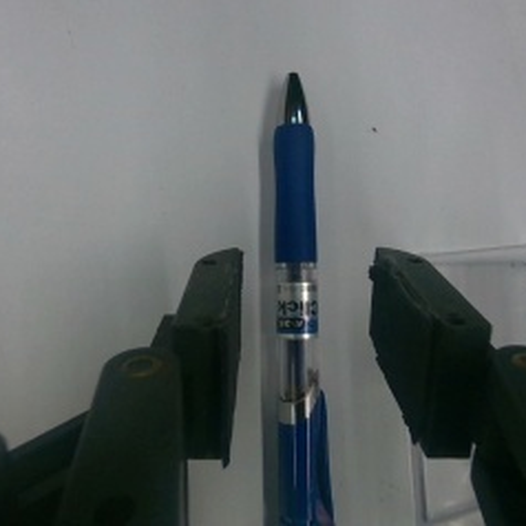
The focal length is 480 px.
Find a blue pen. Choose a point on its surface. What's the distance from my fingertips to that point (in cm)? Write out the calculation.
Where the fingertips would meet: at (302, 288), depth ≈ 11.2 cm
Blue pen: at (306, 498), depth ≈ 12.4 cm
Ahead = object depth − fingertip depth = 12.4 − 11.2 = 1.2 cm
Right of the fingertips ≈ 0.2 cm
Down from the fingertips ≈ 5.5 cm
Distance = √(ahead² + right² + down²) = √(1.2² + 0.2² + 5.5²) = 5.6 cm
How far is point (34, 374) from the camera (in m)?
0.112
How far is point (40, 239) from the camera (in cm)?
11.5
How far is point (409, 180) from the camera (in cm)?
15.5
